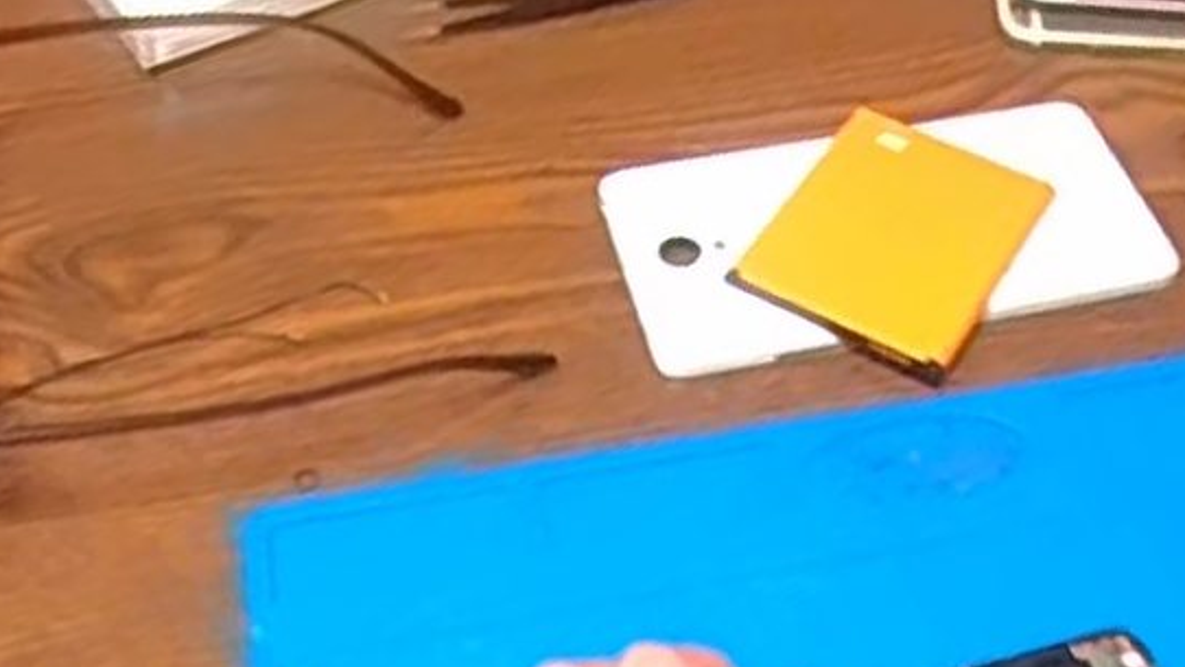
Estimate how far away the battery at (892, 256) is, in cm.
47.2
